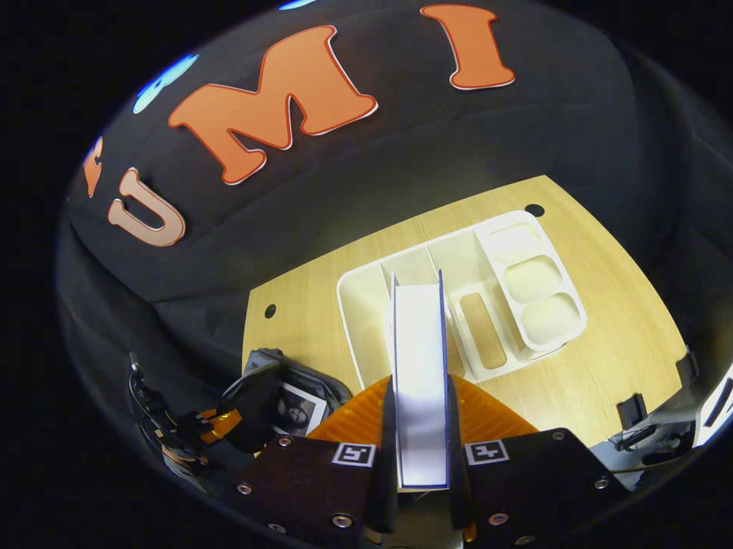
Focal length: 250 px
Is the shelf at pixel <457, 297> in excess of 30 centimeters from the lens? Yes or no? yes
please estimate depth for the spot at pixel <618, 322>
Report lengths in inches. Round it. roughly 10 inches
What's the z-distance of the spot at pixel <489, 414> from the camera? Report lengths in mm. roughly 82 millimeters
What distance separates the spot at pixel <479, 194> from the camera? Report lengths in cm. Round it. roughly 60 centimeters
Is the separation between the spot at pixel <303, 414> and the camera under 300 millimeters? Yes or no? no
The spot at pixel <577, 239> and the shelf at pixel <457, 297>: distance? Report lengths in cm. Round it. roughly 32 centimeters
